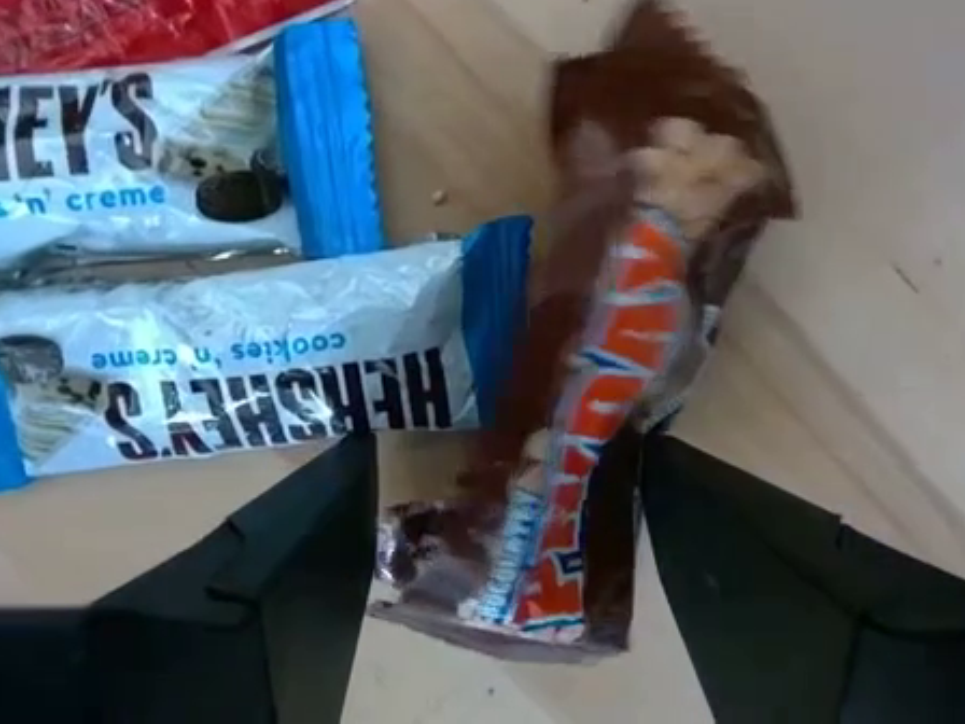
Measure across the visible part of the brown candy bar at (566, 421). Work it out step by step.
Actual size ≈ 9.1 cm
Edge pixels: (480, 650), (707, 54)
Apparent size = √((707 − 480)² + (650 − 54)²) = 638 px
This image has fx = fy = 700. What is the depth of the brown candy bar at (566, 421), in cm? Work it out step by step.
Depth = focal length × actual size / apparent size = 700 × 9.1 / 638 = 10.0 cm
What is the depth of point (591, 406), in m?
0.090
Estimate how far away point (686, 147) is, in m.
0.087
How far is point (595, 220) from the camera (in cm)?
8.9
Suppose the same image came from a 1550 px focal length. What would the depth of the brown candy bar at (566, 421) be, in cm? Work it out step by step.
Depth = focal length × actual size / apparent size = 1550 × 9.1 / 638 = 22.1 cm
